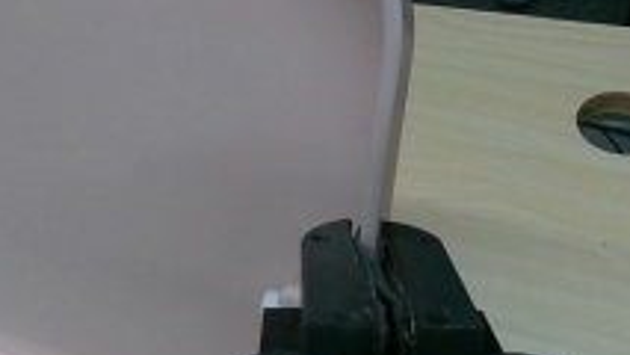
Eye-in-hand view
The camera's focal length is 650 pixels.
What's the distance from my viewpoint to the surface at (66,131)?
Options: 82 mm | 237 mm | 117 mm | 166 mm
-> 166 mm
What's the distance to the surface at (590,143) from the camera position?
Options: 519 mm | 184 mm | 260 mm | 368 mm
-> 368 mm
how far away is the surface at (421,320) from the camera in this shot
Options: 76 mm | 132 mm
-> 76 mm
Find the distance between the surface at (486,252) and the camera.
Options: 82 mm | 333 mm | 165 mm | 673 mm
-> 333 mm
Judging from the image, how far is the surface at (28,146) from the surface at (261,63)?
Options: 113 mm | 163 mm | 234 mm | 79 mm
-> 79 mm
